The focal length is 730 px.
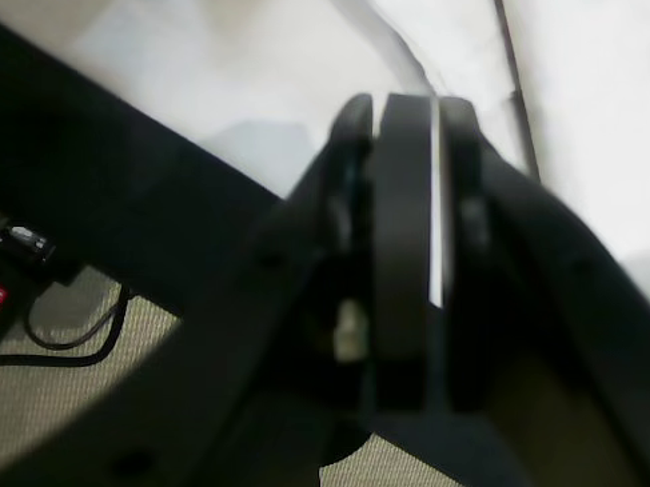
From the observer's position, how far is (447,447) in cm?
22.2

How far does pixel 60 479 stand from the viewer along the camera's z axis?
0.197 feet

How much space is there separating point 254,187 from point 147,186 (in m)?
0.026

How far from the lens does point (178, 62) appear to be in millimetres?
178

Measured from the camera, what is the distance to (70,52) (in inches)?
6.92

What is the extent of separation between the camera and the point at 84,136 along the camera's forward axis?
0.184 meters

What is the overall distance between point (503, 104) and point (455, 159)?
0.317 ft

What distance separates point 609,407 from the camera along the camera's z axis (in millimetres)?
63

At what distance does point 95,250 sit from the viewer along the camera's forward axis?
195 millimetres

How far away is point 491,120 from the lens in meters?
0.186

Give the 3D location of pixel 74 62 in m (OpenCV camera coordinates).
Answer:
(-0.057, -0.042, 0.177)

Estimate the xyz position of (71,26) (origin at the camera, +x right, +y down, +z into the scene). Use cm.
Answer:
(-5.7, -5.0, 17.4)

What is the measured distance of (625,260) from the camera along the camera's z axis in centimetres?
19.6

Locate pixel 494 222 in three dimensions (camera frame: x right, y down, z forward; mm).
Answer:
(22, -3, 91)

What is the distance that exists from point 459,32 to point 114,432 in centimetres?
14.0
